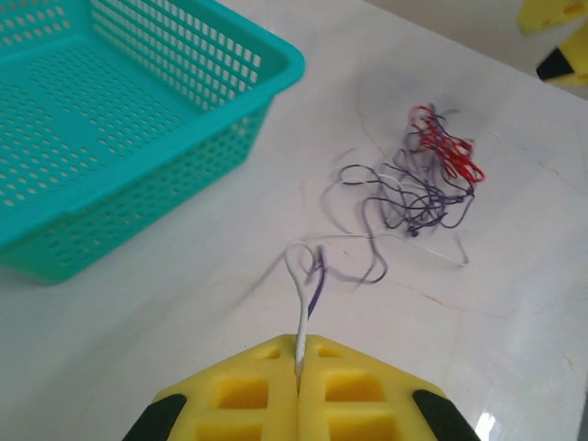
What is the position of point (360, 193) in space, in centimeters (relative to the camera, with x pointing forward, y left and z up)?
(33.9, -6.2, 2.5)

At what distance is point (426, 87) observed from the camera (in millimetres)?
464

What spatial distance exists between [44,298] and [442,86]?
48.6cm

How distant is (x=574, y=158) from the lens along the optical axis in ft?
1.358

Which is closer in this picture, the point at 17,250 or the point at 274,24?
the point at 17,250

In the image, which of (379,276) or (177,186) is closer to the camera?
(177,186)

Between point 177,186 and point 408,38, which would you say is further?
point 408,38

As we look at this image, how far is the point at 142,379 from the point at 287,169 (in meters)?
0.210

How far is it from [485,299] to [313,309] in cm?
14.1

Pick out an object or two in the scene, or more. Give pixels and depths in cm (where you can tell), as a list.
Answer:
- whitish wire (302, 313)
- knot (427, 184): 35.7 cm

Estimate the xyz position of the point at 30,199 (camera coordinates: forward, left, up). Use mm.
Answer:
(282, 208, 16)

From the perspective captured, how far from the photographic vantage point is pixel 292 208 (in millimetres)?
318

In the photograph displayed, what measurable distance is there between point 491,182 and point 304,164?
19.6 cm

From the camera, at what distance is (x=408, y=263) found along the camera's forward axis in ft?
0.982

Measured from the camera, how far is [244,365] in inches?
2.94

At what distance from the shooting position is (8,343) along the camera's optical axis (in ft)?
0.737

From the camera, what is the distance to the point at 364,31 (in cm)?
53.4

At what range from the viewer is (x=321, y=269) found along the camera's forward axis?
0.285 metres
